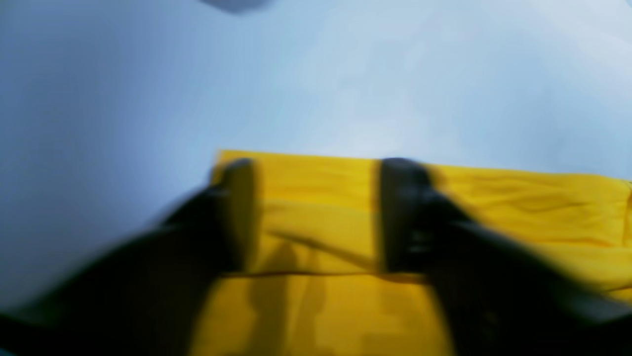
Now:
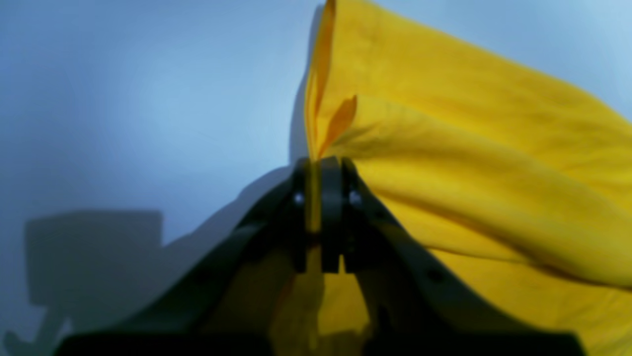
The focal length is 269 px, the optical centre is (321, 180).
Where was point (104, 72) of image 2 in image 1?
[181, 114]
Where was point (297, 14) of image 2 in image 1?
[272, 77]
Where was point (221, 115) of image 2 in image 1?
[236, 128]
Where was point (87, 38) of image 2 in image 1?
[174, 100]
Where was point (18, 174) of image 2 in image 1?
[142, 163]
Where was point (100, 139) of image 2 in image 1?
[180, 144]
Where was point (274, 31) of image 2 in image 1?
[260, 87]
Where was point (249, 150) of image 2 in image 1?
[250, 144]
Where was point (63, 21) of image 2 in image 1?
[164, 94]
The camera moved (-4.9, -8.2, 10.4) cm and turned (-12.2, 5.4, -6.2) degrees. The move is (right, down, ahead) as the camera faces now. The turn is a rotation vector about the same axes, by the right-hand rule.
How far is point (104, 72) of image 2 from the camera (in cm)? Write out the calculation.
Match in image 1: (181, 114)
Lens distortion: small
Without the rotation = (181, 114) rotated by (12.2, -5.4, 6.2) degrees = (145, 24)
Disparity in y = 24 - 72 = -48 px
Pixels from centre = 24 - 180 = -156 px
Depth = (focal length * move down - pixels from centre * move ahead) / disparity = (269 * (-8.2) - (-156) * 10.4) / (-48) = (-2205.8 - (-1622.4)) / (-48) = -583.4 / (-48) = 12.2 cm
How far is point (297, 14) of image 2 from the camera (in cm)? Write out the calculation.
Match in image 1: (272, 77)
Lens distortion: small
Without the rotation = (272, 77) rotated by (12.2, -5.4, 6.2) degrees = (254, -6)
Disparity in x = 254 - 297 = -43 px
Pixels from centre = 254 - 321 = -67 px
Depth = (focal length * move right - pixels from centre * move ahead) / disparity = (269 * (-4.9) - (-67) * 10.4) / (-43) = (-1318.1 - (-696.8)) / (-43) = -621.3 / (-43) = 14.4 cm
